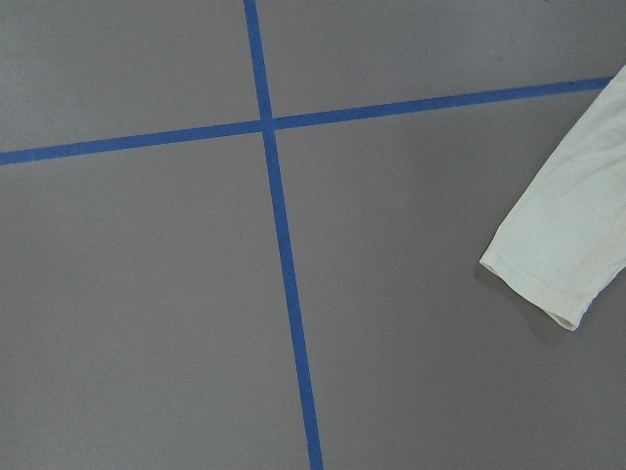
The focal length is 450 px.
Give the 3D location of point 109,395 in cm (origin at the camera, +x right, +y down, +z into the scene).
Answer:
(-15.6, 12.0, 34.8)

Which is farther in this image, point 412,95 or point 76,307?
point 412,95

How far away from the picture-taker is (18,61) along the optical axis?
366 millimetres

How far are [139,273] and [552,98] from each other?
1.228 ft

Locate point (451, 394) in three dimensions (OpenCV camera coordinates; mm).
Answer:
(111, 126, 366)

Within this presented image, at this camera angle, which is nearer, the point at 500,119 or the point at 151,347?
the point at 151,347

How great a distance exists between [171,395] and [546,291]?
31.0 cm

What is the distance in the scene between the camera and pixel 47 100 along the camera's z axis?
0.365 m

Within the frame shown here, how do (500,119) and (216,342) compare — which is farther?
(500,119)

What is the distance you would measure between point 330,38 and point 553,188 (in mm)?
225

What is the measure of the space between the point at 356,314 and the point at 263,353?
3.14 inches

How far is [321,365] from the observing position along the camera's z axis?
14.20 inches

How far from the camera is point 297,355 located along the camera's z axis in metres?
0.360

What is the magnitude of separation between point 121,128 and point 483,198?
0.302m

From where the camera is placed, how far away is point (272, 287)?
36.2 cm

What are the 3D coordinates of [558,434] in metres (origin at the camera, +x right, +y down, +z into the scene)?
(0.198, 0.160, 0.368)

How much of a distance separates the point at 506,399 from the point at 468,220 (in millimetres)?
148

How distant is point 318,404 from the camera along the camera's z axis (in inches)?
14.11

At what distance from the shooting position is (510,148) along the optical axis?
385 mm

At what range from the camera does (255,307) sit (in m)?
0.360

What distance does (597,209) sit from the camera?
381mm
